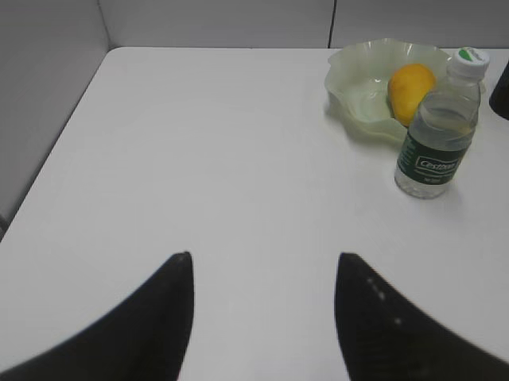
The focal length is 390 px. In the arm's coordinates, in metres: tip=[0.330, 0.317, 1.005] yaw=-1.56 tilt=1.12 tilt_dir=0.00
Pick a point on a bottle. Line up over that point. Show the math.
Bottle: pixel (442, 126)
Going straight down, the gripper lands: below the picture
Offset right in the picture ≈ 0.187 m
Offset up in the picture ≈ 0.250 m
Picture right, in the arm's axes = (cos(yaw), sin(yaw)) = (cos(-1.56), sin(-1.56)) = (0.011, -1.000)
Picture up, in the arm's axes = (-sin(yaw), cos(yaw)) = (1.000, 0.011)
Move = offset right × picture right + offset up × picture up = 0.187 × (0.011, -1.000) + 0.250 × (1.000, 0.011) = (0.252, -0.184) m
Target = tip + move = (0.330, 0.317) + (0.252, -0.184) = (0.582, 0.133) m
Length of the move = √(0.252² + (-0.184)²) = 0.312 m
Lined up to begin with (within 0.02 m)? 0.312 ≥ 0.02, so no
